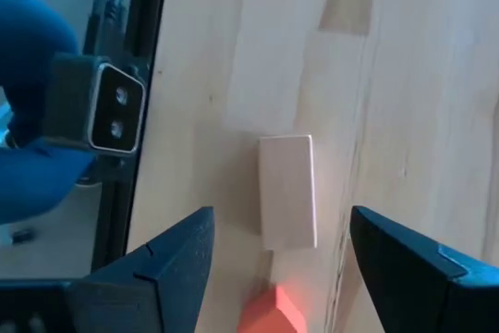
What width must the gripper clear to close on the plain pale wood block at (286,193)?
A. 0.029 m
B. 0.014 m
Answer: A
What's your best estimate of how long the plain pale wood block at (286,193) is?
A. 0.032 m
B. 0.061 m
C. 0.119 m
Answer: B
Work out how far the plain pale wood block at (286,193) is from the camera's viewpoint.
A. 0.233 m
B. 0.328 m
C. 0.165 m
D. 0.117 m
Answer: C
